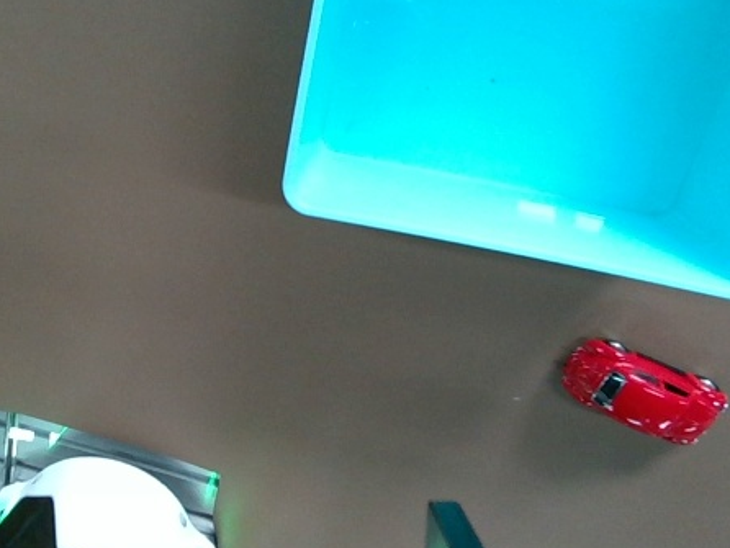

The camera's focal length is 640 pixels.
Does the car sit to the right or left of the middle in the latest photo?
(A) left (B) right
B
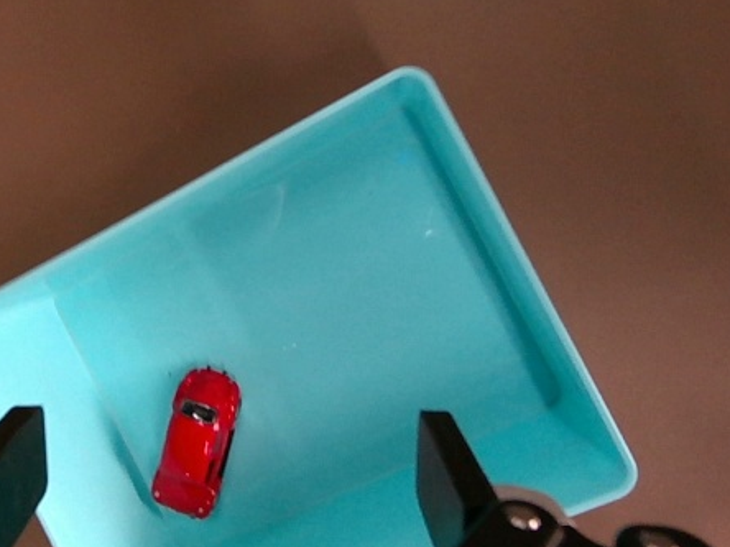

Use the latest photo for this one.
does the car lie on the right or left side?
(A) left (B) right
A
